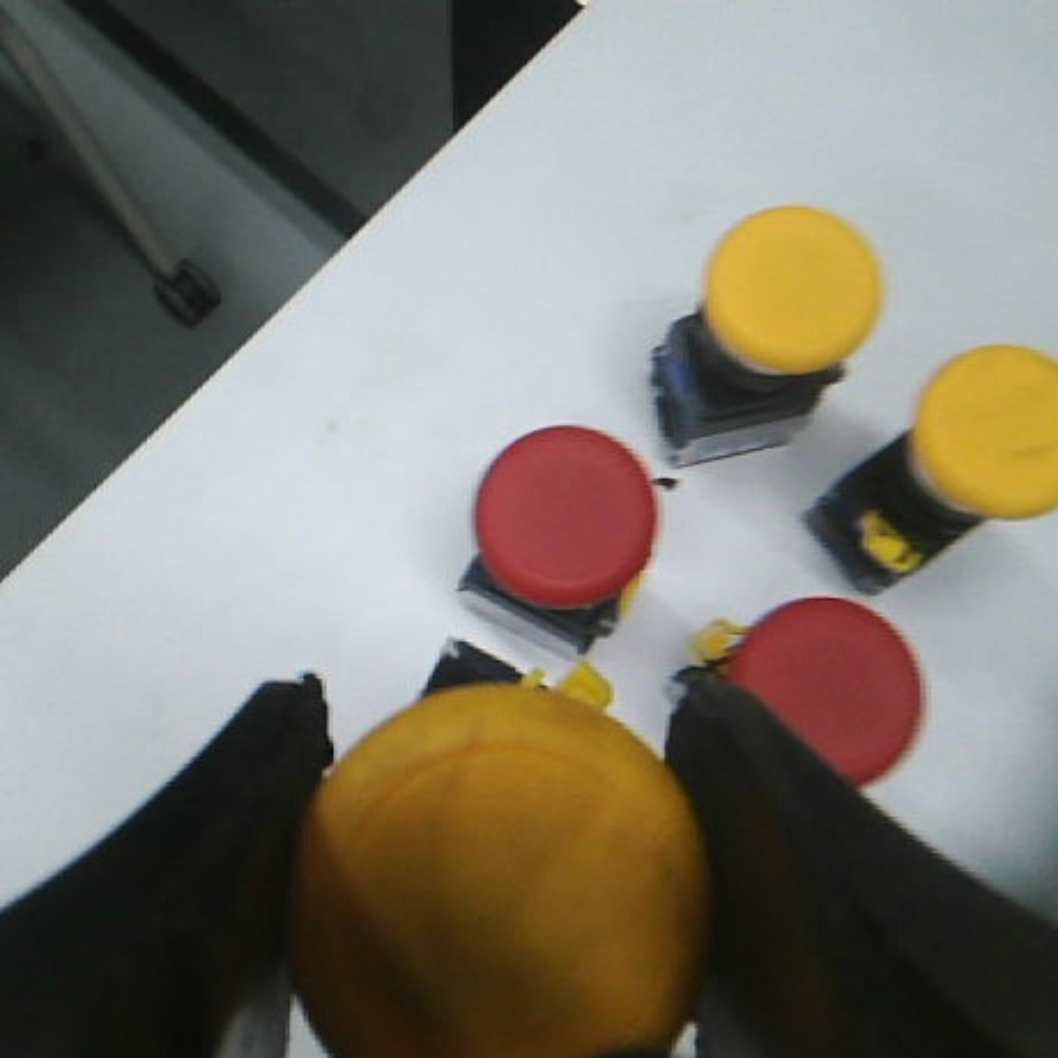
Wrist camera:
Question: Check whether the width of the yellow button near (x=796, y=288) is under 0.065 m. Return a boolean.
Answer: True

